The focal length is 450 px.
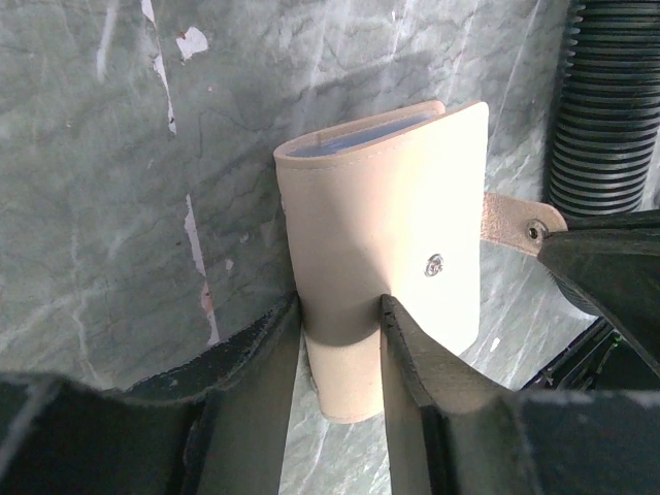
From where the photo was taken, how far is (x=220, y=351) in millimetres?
96

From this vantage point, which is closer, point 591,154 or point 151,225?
point 151,225

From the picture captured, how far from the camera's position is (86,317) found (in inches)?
4.52

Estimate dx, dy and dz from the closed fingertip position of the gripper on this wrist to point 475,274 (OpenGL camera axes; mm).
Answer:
(54, 8, -22)

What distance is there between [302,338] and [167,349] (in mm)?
49

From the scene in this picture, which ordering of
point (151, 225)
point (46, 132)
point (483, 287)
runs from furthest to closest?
point (483, 287) → point (151, 225) → point (46, 132)

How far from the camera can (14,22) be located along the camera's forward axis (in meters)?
0.088

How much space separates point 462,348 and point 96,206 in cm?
14.5

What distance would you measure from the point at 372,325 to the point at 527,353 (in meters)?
0.222

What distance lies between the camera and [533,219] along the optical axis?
0.153 m

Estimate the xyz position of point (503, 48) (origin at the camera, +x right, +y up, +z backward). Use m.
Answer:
(0.073, 0.083, -0.181)

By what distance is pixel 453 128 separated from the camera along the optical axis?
132 millimetres

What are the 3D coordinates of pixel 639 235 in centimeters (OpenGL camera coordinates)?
(9.4, 0.4, -12.8)

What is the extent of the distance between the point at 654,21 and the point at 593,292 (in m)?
0.126

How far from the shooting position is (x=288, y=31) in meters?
0.121

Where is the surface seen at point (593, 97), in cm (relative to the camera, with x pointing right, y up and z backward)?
(12.2, 7.0, -19.8)

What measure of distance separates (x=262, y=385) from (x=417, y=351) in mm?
32

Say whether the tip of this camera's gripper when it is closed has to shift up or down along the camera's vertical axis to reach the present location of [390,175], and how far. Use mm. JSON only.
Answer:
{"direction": "up", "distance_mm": 39}

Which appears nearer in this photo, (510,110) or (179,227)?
(179,227)

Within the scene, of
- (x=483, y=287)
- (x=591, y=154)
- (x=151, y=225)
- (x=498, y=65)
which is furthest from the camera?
(x=483, y=287)

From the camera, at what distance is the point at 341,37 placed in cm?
13.2

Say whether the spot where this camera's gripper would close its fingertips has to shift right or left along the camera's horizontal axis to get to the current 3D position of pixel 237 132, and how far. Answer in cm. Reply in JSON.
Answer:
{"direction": "left", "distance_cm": 2.8}

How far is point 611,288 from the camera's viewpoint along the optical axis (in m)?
0.140

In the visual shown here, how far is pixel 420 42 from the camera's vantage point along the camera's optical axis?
0.152 m

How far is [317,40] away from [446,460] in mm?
115

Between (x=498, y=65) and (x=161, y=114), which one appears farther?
(x=498, y=65)

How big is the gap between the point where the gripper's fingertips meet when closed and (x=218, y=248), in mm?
44
